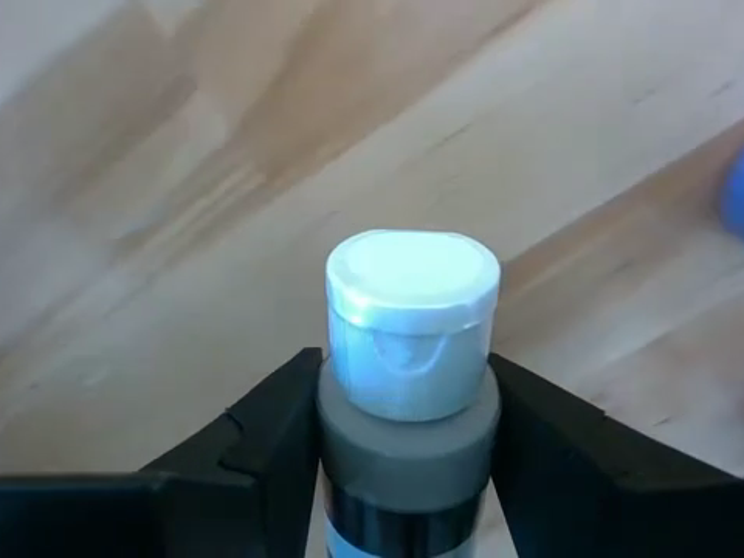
I'm the arm. In my wrist camera, how far is the white flip cap located at (409, 316) above or below where I'm pointing (cm)?
2.7 up
